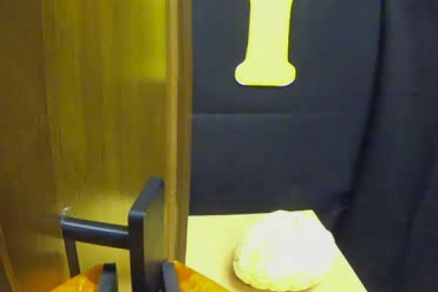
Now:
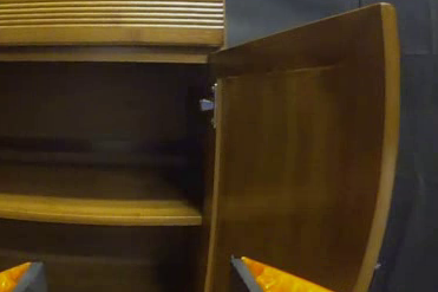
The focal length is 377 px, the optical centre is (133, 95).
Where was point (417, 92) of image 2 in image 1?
out of view
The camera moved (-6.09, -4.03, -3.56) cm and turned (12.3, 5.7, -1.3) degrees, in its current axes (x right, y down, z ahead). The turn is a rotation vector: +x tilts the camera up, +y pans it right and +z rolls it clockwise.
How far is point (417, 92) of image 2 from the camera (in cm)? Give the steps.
Match in image 1: out of view, so can't triangulate
Depth by eye ≈ 49.4 cm
